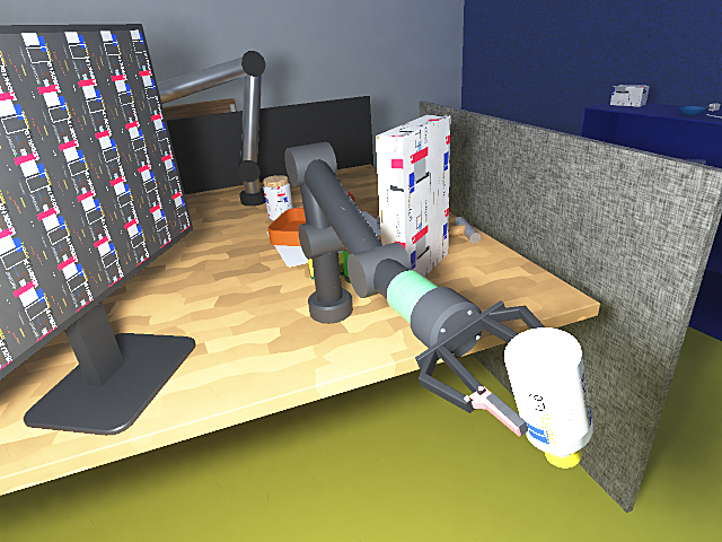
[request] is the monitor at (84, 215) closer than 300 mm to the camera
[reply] nope
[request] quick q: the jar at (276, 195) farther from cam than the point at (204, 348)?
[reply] yep
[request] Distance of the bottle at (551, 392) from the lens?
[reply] about 328 mm
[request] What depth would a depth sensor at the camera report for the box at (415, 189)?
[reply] about 855 mm
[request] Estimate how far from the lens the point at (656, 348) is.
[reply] about 1011 mm
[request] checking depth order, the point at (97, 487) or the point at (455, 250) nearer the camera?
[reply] the point at (455, 250)
